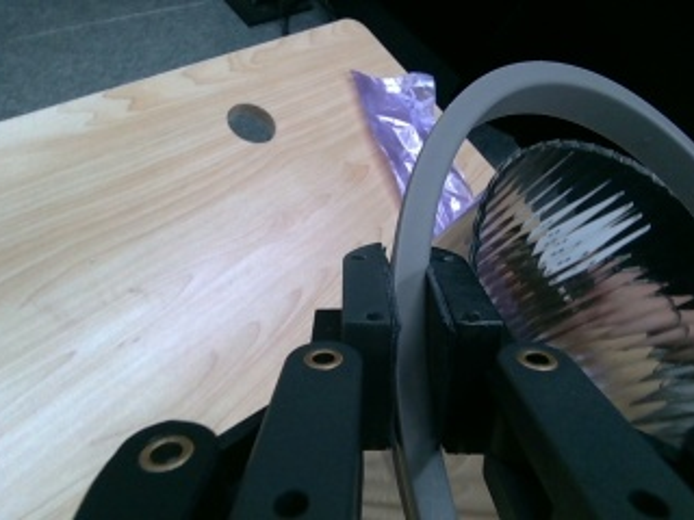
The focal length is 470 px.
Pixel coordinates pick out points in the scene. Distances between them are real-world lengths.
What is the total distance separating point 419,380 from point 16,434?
1.020ft

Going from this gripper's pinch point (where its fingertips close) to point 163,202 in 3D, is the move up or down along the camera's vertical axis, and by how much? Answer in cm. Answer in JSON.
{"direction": "up", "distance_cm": 5.6}

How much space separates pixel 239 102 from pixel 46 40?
1.021 m

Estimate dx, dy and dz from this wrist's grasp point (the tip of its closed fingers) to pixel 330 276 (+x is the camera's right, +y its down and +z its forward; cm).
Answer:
(-2.7, 0.7, 32.1)

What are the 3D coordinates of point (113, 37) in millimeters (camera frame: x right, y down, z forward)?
(-622, -594, 1266)

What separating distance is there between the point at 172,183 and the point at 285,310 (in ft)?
0.487

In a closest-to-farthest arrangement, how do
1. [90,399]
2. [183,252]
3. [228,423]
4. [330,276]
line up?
[90,399] → [228,423] → [183,252] → [330,276]

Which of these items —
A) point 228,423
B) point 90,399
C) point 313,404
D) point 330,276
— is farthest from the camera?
point 330,276

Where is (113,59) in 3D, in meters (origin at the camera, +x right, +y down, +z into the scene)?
(-0.606, -0.522, 1.235)

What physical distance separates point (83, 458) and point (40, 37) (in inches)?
49.39

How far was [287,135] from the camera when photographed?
0.487 meters

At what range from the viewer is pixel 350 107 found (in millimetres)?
543

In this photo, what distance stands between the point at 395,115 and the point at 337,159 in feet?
0.371

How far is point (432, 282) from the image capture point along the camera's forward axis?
0.090 metres

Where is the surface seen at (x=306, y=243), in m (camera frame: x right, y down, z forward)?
(-0.037, -0.015, 0.439)

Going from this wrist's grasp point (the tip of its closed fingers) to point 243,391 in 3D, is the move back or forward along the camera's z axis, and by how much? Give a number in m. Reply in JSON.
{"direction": "forward", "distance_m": 0.245}

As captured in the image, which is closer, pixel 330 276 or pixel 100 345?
pixel 100 345

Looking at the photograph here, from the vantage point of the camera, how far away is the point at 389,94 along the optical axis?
0.572 metres

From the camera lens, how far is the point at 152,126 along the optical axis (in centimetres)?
42.8

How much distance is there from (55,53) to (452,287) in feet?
4.632

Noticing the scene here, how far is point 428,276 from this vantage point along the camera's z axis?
0.094 m

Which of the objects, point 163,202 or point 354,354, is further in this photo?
point 163,202

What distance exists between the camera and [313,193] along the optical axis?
0.467 meters

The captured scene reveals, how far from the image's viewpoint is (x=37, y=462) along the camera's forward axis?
292mm

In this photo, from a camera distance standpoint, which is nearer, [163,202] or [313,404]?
[313,404]

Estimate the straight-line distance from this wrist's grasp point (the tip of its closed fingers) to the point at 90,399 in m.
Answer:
0.287

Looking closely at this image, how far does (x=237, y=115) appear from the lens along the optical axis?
1.553ft
